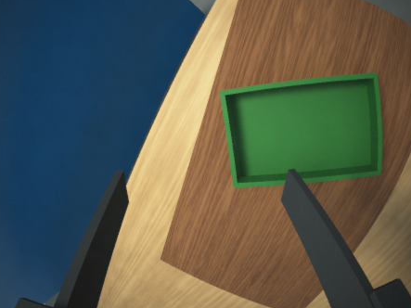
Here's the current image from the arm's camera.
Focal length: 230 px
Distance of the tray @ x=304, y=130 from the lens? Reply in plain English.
Looking through the camera, the tray @ x=304, y=130 is about 29.0 cm away.
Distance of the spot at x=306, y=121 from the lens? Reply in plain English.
Looking through the camera, the spot at x=306, y=121 is about 28.7 cm away.
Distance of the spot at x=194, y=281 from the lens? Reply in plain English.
Looking through the camera, the spot at x=194, y=281 is about 42.6 cm away.
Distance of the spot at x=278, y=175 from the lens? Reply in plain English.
Looking through the camera, the spot at x=278, y=175 is about 30.8 cm away.
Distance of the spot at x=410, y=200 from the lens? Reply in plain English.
Looking through the camera, the spot at x=410, y=200 is about 25.8 cm away.
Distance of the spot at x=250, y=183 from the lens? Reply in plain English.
Looking through the camera, the spot at x=250, y=183 is about 30.4 cm away.
